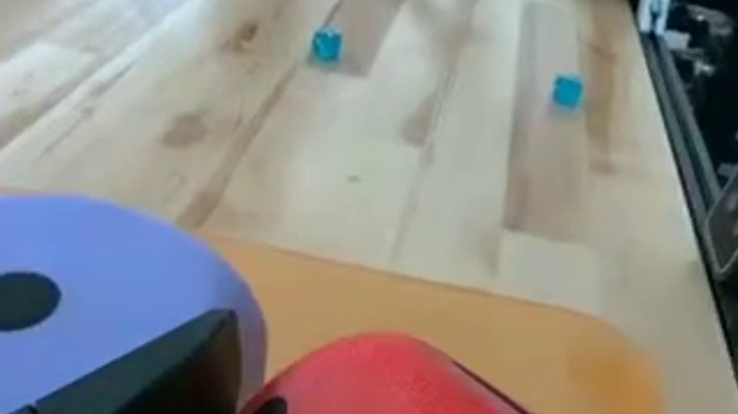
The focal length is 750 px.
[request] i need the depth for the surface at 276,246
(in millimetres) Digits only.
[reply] 307
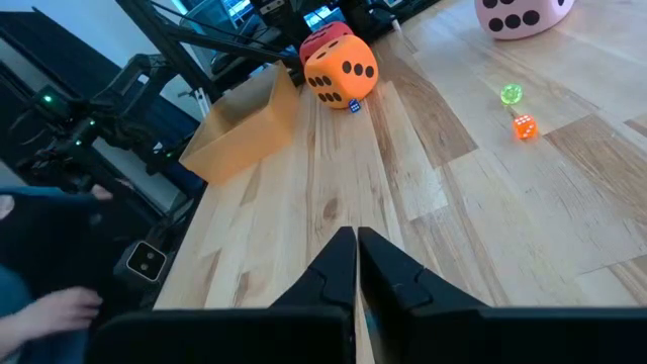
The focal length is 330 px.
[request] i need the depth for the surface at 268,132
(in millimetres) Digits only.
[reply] 499
